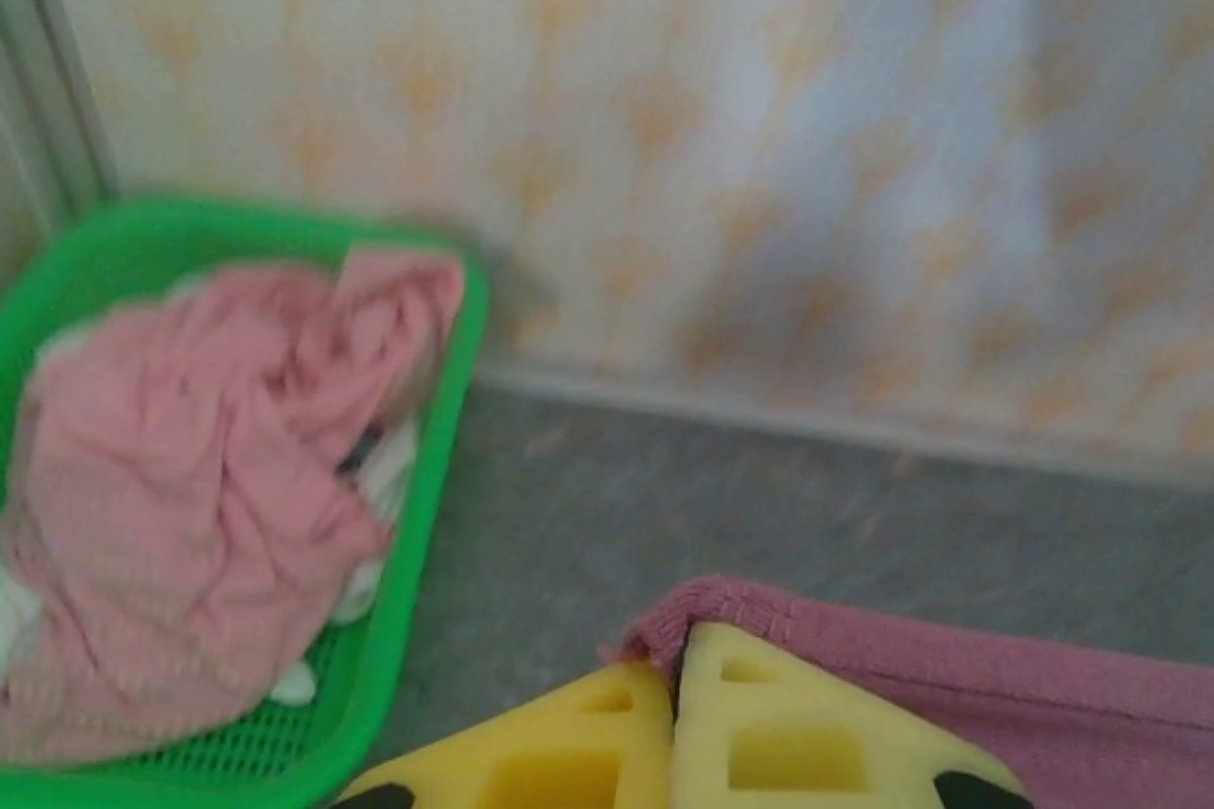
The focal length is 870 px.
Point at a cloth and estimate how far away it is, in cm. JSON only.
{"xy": [188, 537], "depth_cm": 45.5}
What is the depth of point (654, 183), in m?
0.562
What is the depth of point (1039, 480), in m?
0.684
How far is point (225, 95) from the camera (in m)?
0.528
